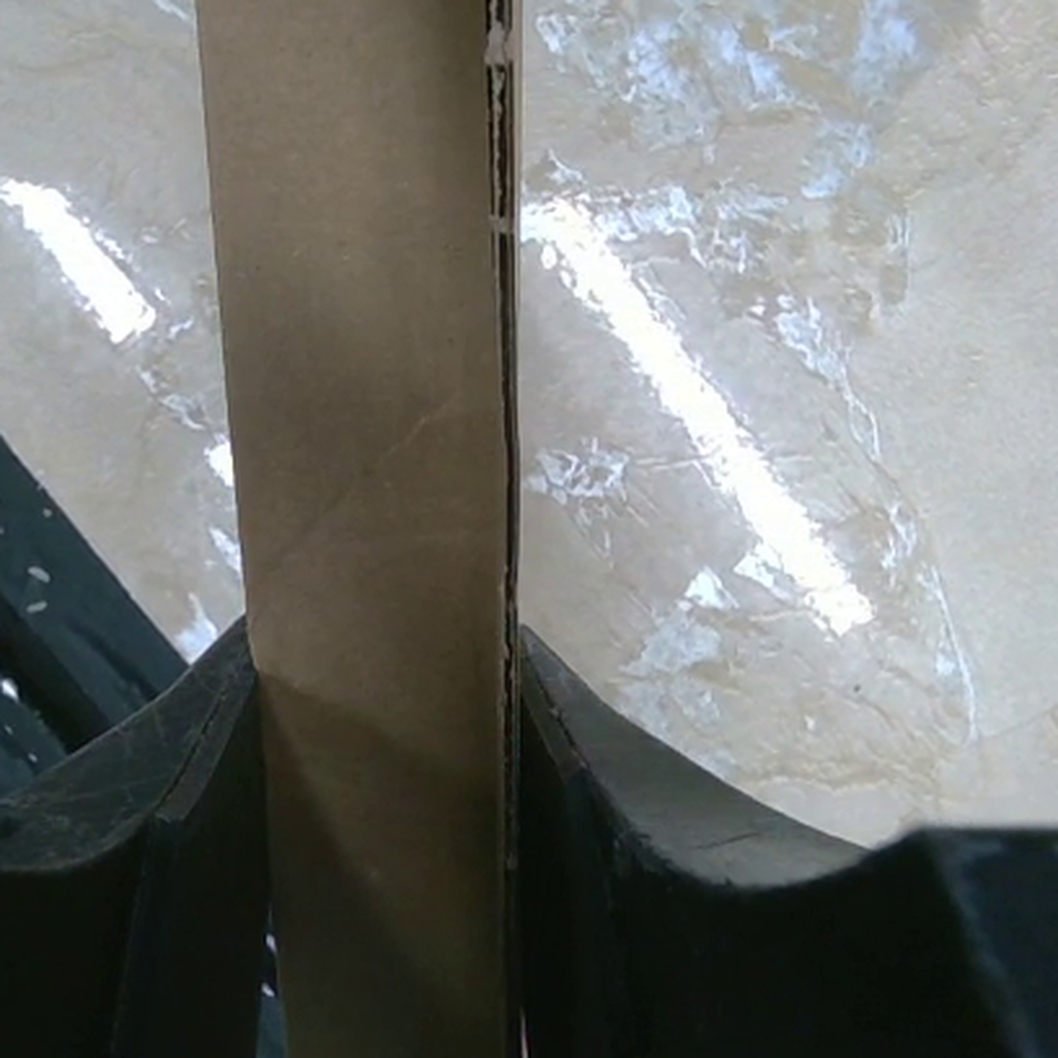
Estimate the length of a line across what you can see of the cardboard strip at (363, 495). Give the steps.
True size ≈ 3.0 cm
Opposite edges: (239, 497), (511, 493)
Size in pixels = √((511 − 239)² + (497 − 493)²) = 272 px
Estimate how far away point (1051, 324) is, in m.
0.254
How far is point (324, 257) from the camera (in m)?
0.108
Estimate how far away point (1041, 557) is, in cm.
26.3
